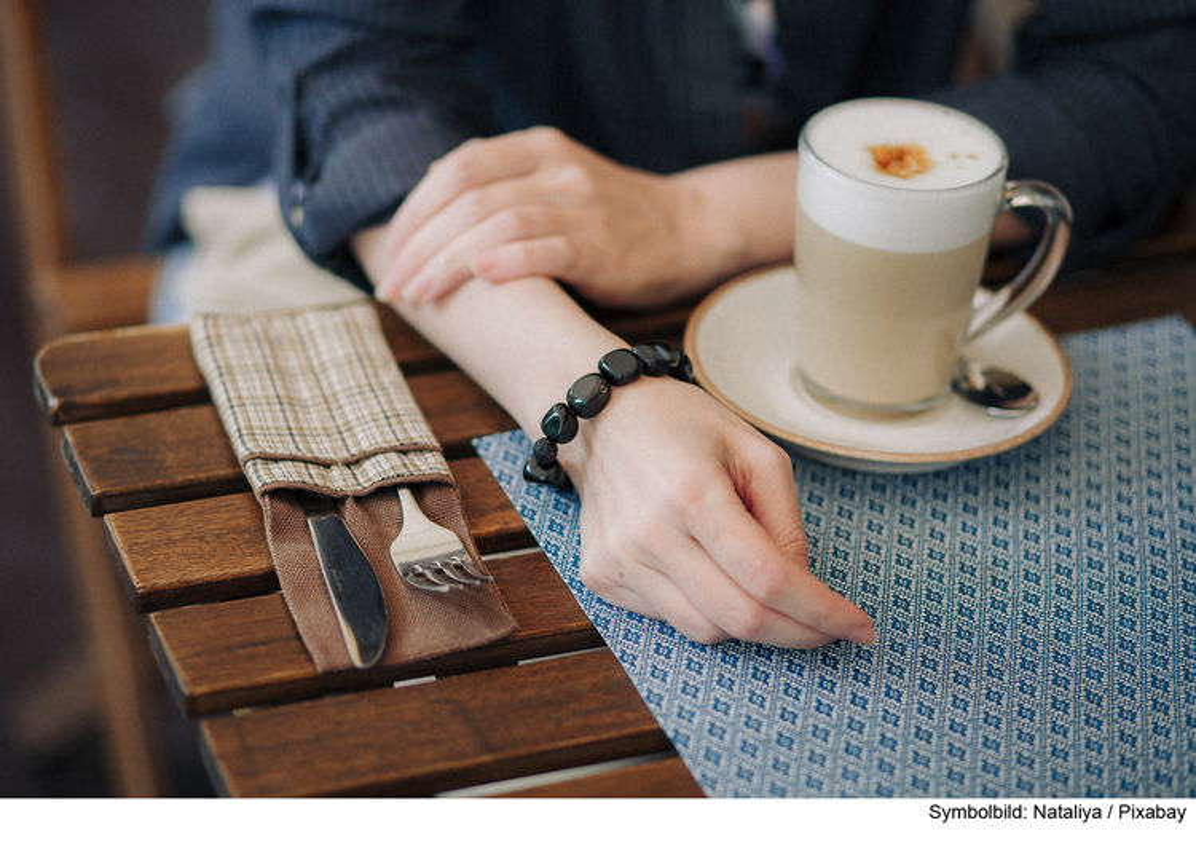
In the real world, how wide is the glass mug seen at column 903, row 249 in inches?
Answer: 4.1 inches
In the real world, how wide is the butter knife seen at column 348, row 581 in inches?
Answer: 0.7 inches
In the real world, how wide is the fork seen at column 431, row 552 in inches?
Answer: 1.0 inches
